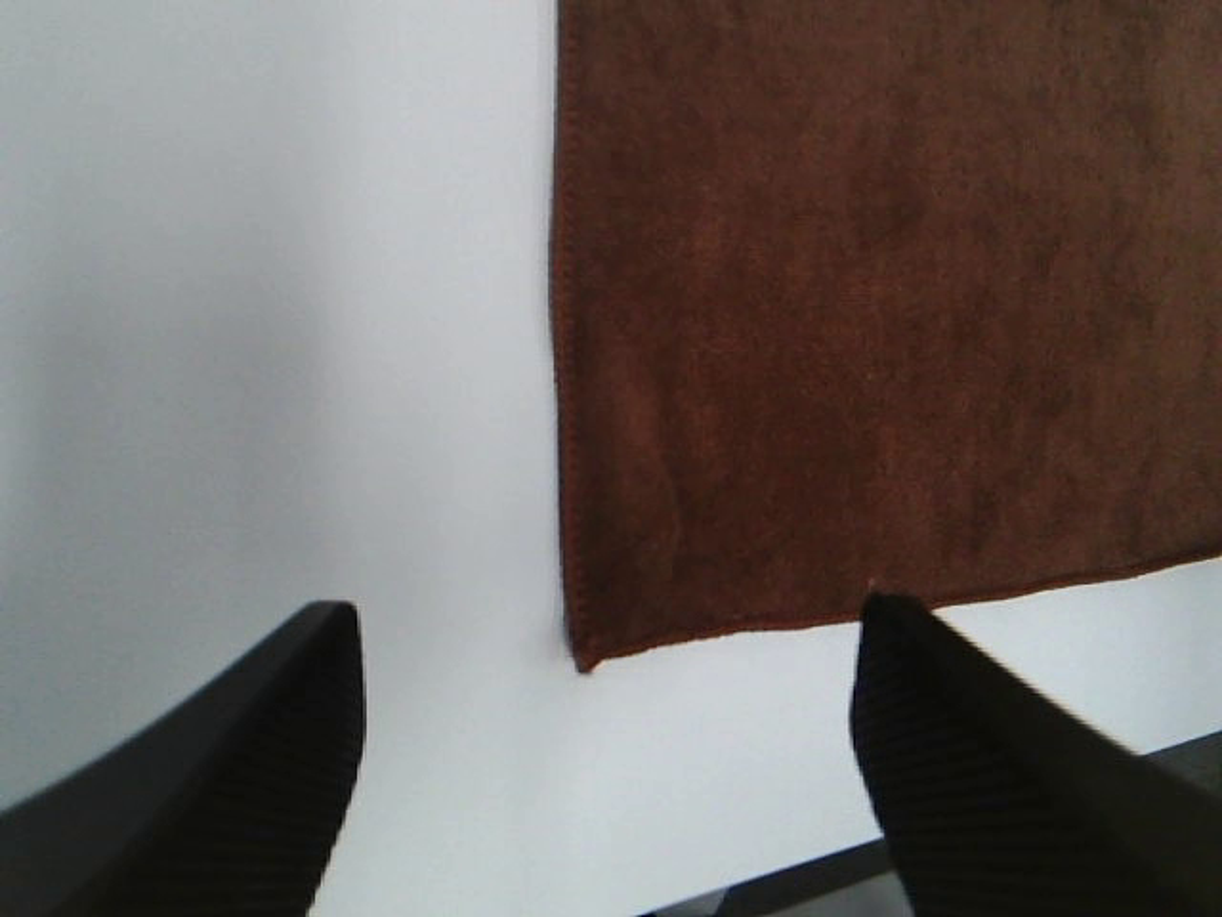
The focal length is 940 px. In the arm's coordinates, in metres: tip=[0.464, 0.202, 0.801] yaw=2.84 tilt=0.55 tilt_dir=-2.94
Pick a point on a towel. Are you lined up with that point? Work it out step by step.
Towel: pixel (879, 325)
Where the gripper would land: (420, 540)
Error right in the picture ≈ 0.125 m
Error up in the picture ≈ 0.043 m
Picture right, in the arm's axes = (cos(yaw), sin(yaw)) = (cos(2.84), sin(2.84)) = (-0.955, 0.297)
Picture up, in the arm's axes = (-sin(yaw), cos(yaw)) = (-0.297, -0.955)
Move = error right * picture right + error up * picture up = 0.125 * (-0.955, 0.297) + 0.043 * (-0.297, -0.955) = (-0.132, -0.004) m
New position = tip + move = (0.464, 0.202) + (-0.132, -0.004) = (0.332, 0.198) m
Distance to move = sqrt((-0.132)^2 + (-0.004)^2) = 0.132 m
Lined up (within 0.02 m)? 0.132 >= 0.02, so no
